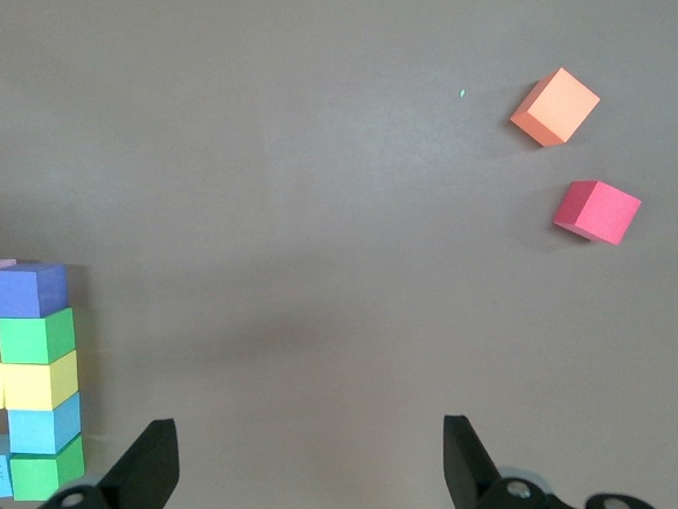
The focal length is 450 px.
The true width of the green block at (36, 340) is 5.6 cm.
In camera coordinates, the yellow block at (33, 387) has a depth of 56.4 cm.
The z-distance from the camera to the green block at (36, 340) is 55.5 cm.
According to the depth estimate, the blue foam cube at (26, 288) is 54.7 cm from the camera.
